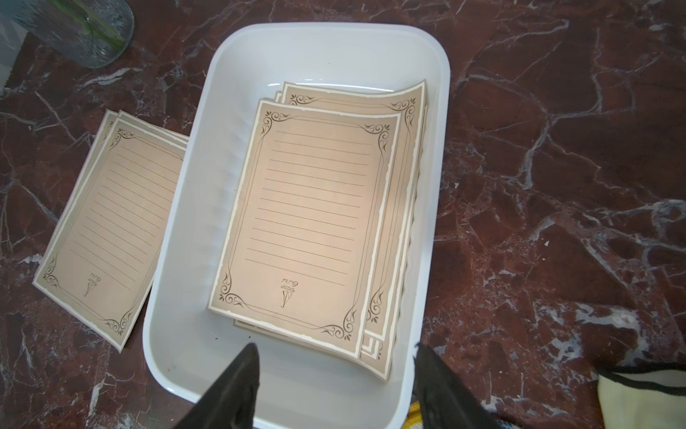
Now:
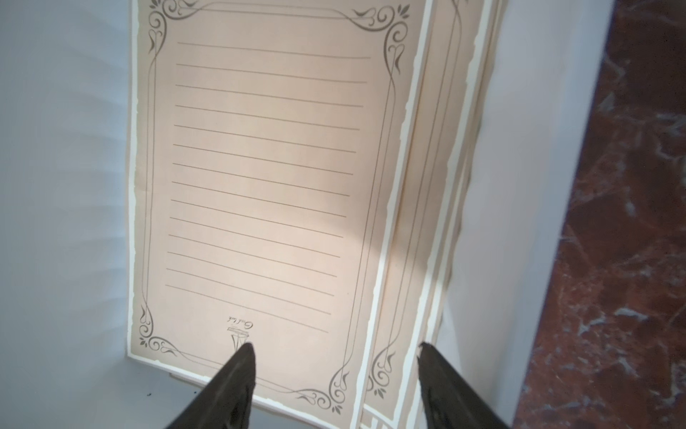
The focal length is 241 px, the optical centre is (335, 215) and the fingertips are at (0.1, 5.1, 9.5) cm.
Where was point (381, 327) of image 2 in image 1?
[375, 278]
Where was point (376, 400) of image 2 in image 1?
[372, 325]
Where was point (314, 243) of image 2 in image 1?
[339, 233]
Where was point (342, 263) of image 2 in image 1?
[354, 243]
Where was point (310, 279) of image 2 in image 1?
[335, 253]
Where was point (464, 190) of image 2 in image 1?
[414, 202]
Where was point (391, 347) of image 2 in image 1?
[381, 289]
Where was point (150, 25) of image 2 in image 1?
[264, 123]
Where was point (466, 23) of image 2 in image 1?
[411, 133]
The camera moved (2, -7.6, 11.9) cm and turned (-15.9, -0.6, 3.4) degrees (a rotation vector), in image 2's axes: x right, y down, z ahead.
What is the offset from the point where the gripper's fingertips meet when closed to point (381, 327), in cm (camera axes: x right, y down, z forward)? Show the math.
In image 1: (375, 278)
Lens distortion: small
Corrected for the turn = (375, 278) rotated by (15.9, 0.6, -3.4) degrees = (378, 207)
Shift in y = 207 - 327 = -120 px
Pixels from centre = 207 - 215 = -8 px
Depth = (focal length * move down - pixels from centre * move ahead) / shift = (241 * (-7.6) - (-8) * 11.9) / (-120) = (-1831.6 - (-95.2)) / (-120) = -1736.4 / (-120) = 14.5 cm
Right of the camera ≈ 2.8 cm
Down from the camera ≈ 6.2 cm
From the fingertips = (right, down, depth) - fingertips = (2.8, 6.2, 14.5) - (0.1, 5.1, 9.5) = (2.7, 1.1, 5.0) cm
Between the fingers? no
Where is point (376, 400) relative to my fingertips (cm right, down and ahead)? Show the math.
In image 1: (372, 325)
Lens distortion: small
Corrected for the turn = (372, 325) rotated by (15.9, 0.6, -3.4) degrees = (376, 250)
Shift in y = 250 - 400 = -150 px
Pixels from centre = 250 - 215 = 35 px
Depth = (focal length * move down - pixels from centre * move ahead) / shift = (241 * (-7.6) - 35 * 11.9) / (-150) = (-1831.6 - 416.5) / (-150) = -2248.1 / (-150) = 15.0 cm
Right of the camera ≈ 2.5 cm
Down from the camera ≈ 10.7 cm
From the fingertips = (right, down, depth) - fingertips = (2.5, 10.7, 15.0) - (0.1, 5.1, 9.5) = (2.4, 5.6, 5.5) cm
Between the fingers? no
